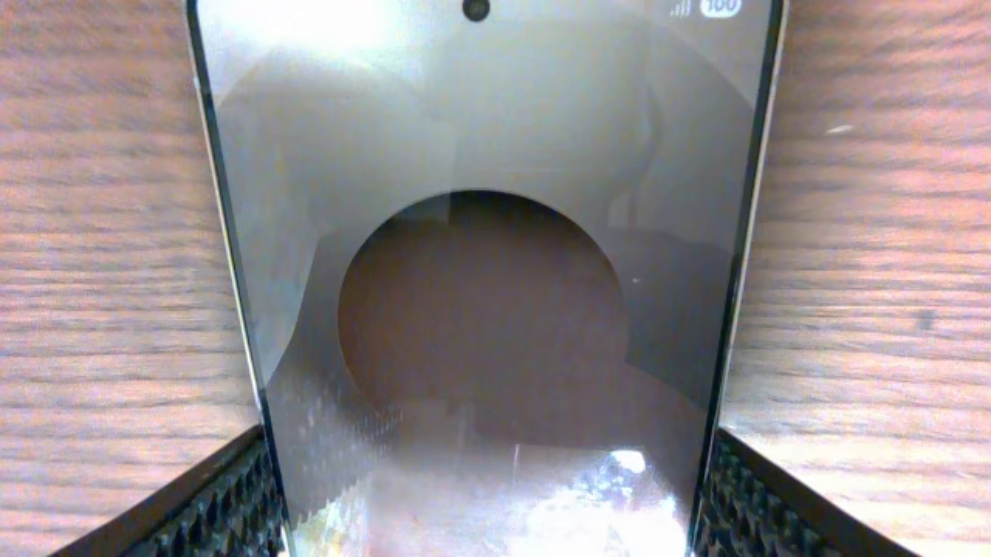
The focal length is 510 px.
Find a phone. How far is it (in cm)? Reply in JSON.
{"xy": [486, 155], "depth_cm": 7.5}
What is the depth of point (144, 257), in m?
0.089
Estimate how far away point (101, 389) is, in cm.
9.9
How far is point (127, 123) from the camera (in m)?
0.082
